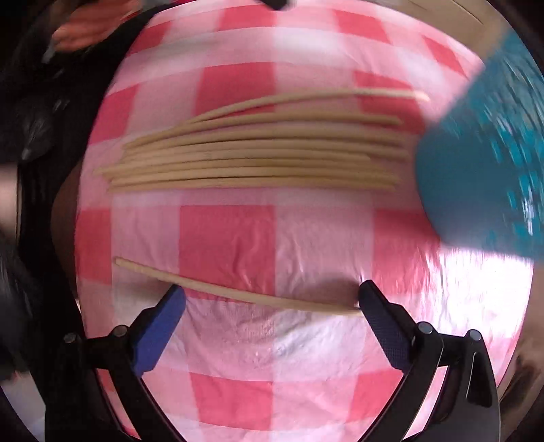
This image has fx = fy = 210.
- depth reading for the red-and-white checked tablecloth at (228,245) (millimeters): 104
- the red-and-white checked tablecloth at (228,245) distance from the point at (394,90) (millimeters): 154
- depth at the point at (237,192) (millimeters): 106
- the point at (419,182) depth value (millimeters): 100
- camera depth of the point at (336,123) (millimeters): 107
- range the point at (419,182) to the point at (204,191) (millimeters): 124
- the point at (394,90) depth (from camera) (millimeters): 106
